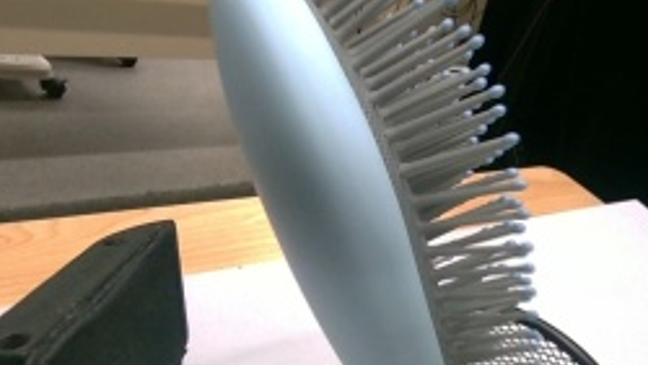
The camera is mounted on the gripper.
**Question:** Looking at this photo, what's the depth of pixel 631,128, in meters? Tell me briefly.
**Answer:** Maybe 1.27 m.

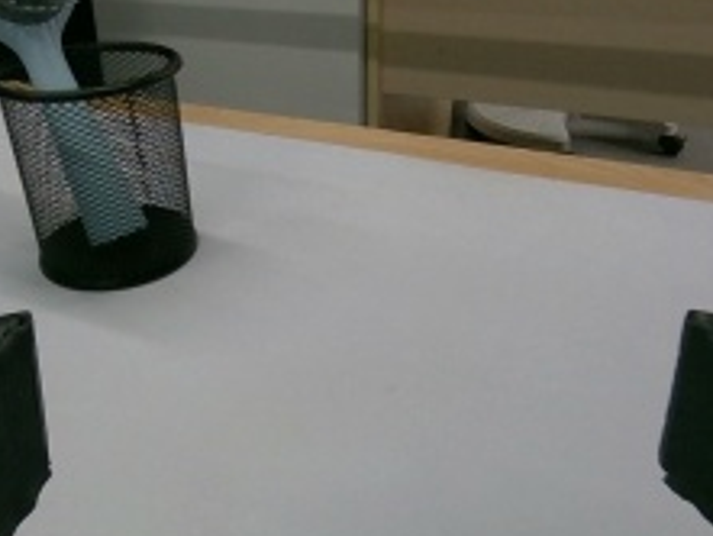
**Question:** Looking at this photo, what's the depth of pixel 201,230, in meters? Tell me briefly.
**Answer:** Maybe 0.39 m.

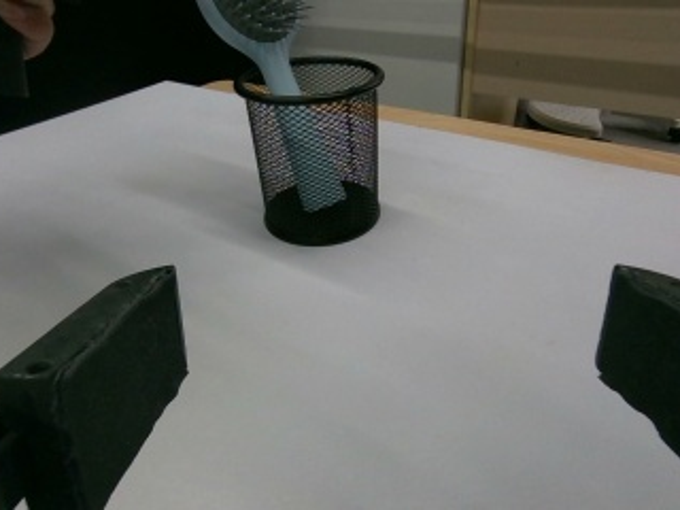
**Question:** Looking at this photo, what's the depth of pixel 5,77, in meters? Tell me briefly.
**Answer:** Maybe 0.28 m.

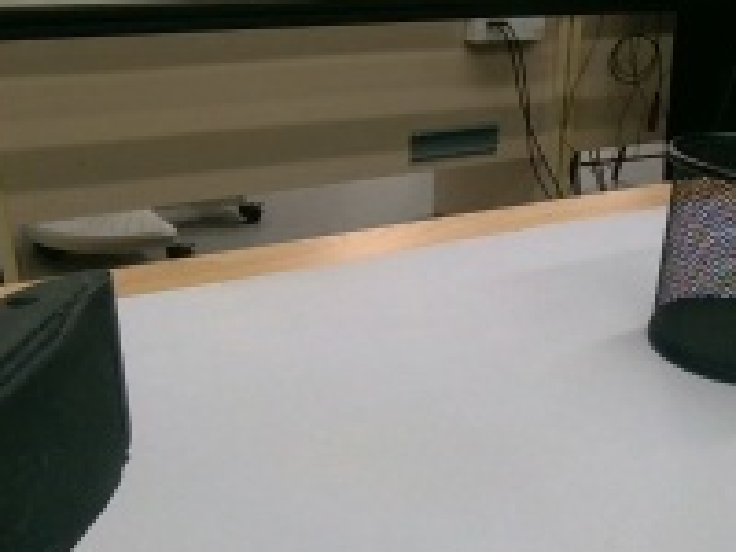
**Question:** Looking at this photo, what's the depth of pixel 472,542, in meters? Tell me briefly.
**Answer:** Maybe 0.27 m.

